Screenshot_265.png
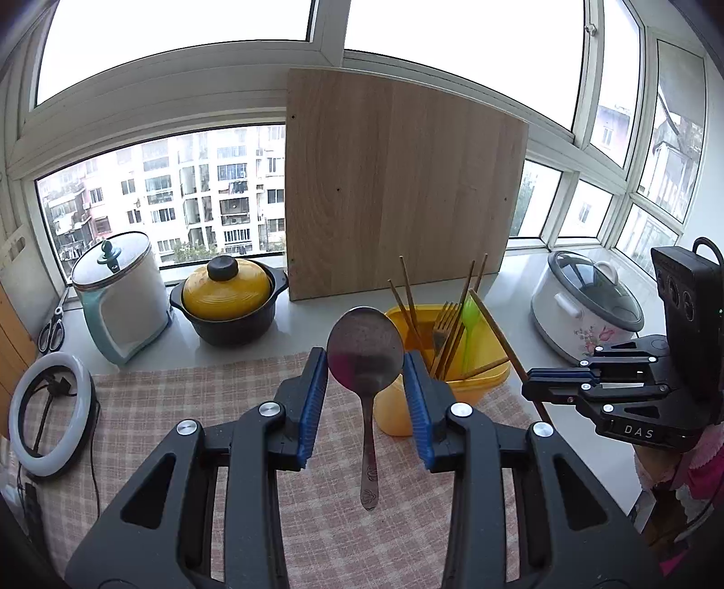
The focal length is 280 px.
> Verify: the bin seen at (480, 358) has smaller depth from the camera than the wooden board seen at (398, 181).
Yes.
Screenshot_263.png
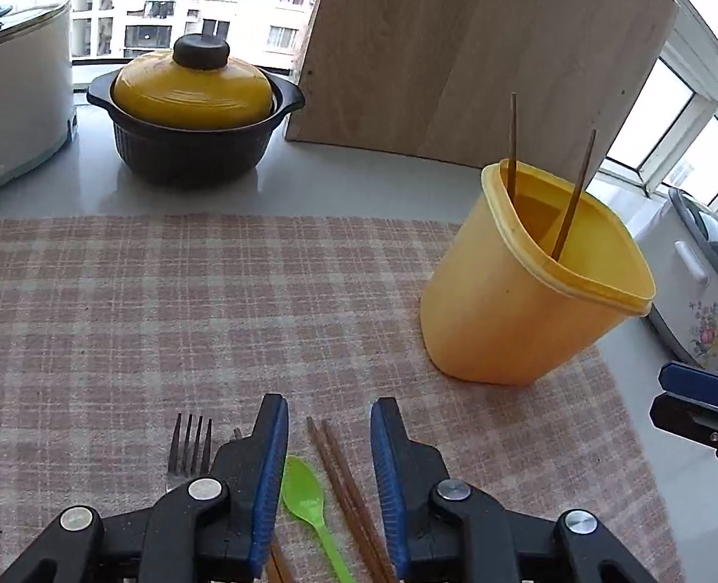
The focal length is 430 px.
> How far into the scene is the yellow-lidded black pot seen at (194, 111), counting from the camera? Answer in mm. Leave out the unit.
294
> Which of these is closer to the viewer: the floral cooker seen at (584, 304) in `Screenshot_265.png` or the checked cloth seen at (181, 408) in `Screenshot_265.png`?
checked cloth
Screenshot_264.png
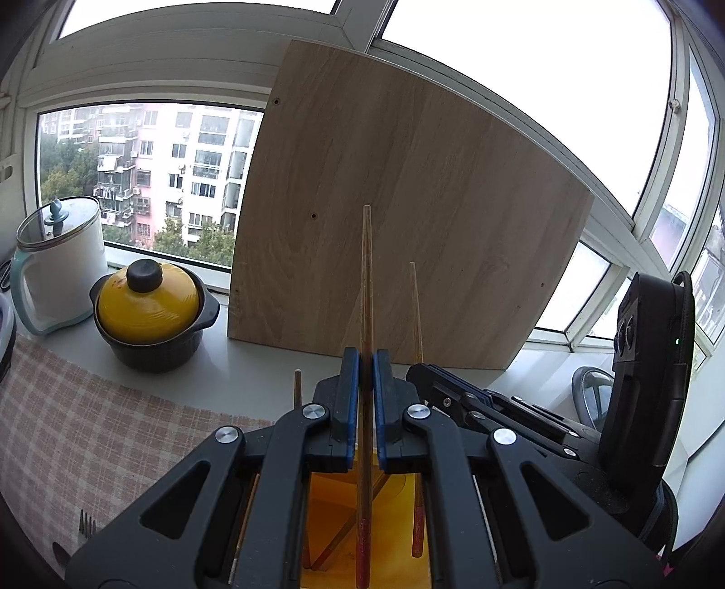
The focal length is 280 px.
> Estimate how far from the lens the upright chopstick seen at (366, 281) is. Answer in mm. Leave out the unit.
145
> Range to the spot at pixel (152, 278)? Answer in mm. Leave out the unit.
258
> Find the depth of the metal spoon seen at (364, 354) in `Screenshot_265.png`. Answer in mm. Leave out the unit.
118
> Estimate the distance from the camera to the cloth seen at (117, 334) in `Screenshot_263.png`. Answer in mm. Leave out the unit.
251
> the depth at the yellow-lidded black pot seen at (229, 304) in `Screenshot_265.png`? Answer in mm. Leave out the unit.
364
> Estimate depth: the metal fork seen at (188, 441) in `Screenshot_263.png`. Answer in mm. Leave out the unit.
220
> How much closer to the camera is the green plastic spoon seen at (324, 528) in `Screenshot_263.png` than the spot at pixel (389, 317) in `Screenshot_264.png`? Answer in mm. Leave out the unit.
191
